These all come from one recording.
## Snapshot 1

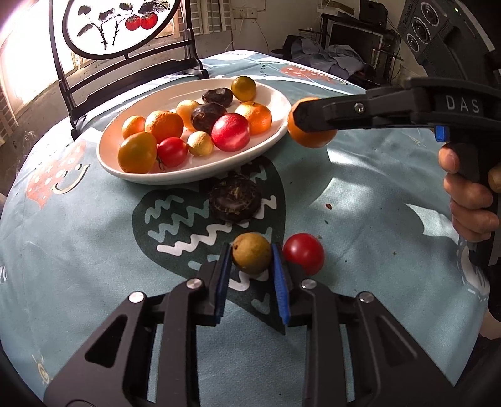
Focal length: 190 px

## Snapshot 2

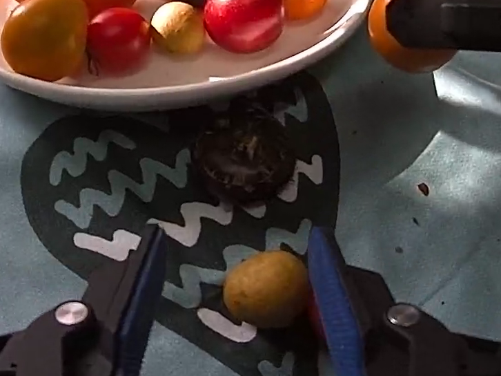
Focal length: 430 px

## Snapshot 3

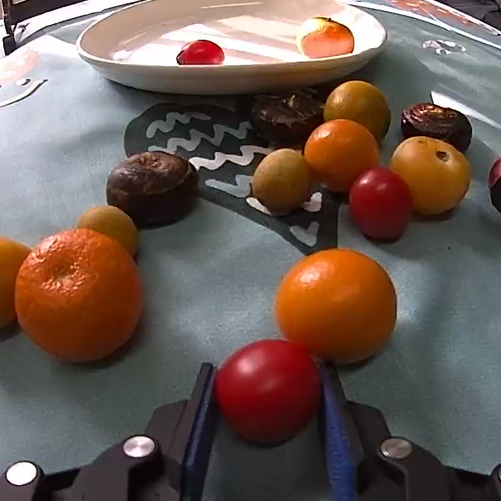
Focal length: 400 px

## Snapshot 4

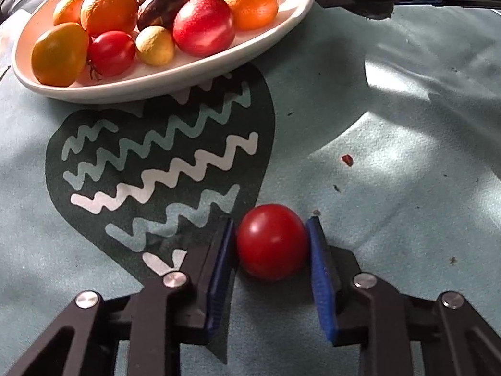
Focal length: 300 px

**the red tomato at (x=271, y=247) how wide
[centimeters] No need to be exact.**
Approx. 3 centimeters.

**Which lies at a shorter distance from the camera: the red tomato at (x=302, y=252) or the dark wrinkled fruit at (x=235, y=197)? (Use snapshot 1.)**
The red tomato.

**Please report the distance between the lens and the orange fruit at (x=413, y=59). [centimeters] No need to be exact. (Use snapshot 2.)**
Approx. 13 centimeters.

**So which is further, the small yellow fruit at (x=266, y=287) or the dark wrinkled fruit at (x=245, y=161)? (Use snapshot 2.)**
The dark wrinkled fruit.

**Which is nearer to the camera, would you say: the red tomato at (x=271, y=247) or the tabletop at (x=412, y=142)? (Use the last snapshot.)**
The red tomato.

